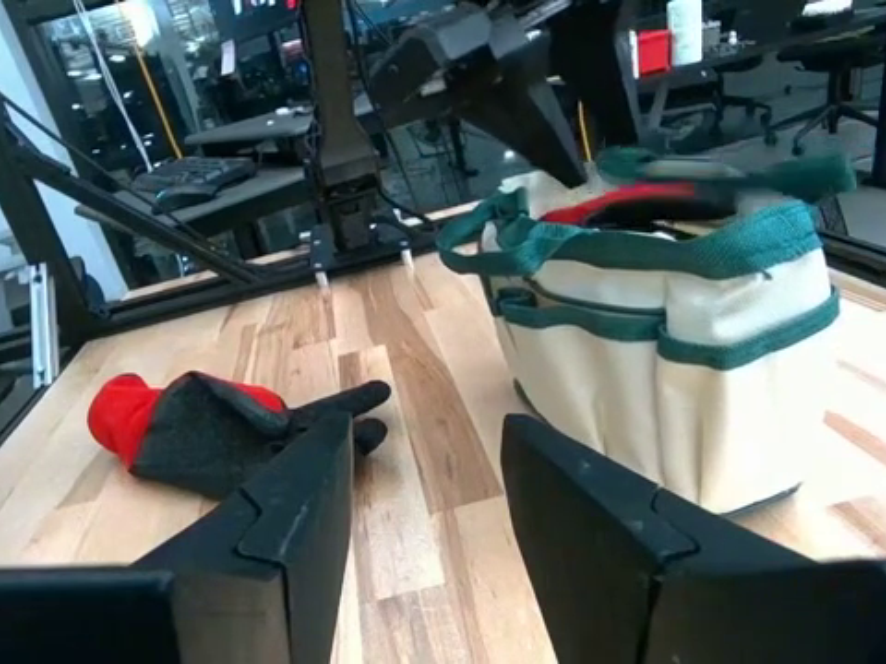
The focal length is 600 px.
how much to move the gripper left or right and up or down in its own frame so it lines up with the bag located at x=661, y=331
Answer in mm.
right by 103 / down by 26
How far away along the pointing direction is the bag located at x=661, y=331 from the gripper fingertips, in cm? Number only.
12.7
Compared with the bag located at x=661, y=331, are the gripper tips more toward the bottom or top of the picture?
bottom
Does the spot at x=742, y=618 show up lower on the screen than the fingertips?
yes
